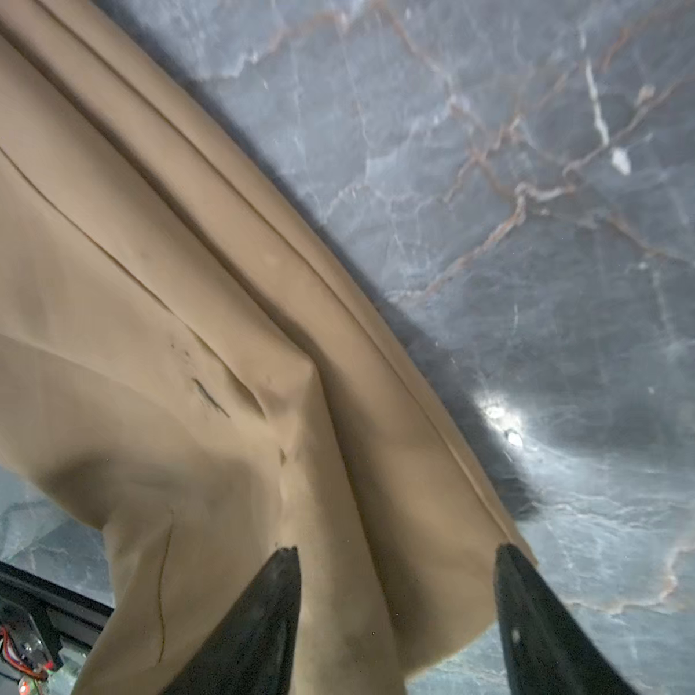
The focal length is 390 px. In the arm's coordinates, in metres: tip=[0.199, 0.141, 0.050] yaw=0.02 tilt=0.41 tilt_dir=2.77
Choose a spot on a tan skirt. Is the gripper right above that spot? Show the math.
Tan skirt: pixel (91, 300)
Where the gripper would land: (444, 474)
Offset right in the image ≈ -0.146 m
Offset up in the image ≈ 0.046 m
Image right, in the arm's axes = (cos(yaw), sin(yaw)) = (cos(0.02), sin(0.02)) = (1.000, 0.020)
Image up, in the arm's axes = (-sin(yaw), cos(yaw)) = (-0.020, 1.000)
Move = offset right × image right + offset up × image up = -0.146 × (1.000, 0.020) + 0.046 × (-0.020, 1.000) = (-0.147, 0.043) m
Goal = tip + move = (0.199, 0.141) + (-0.147, 0.043) = (0.052, 0.184) m
Length of the move = √((-0.147)² + 0.043²) = 0.153 m
Lined up (within 0.02 m)? 0.153 ≥ 0.02, so no
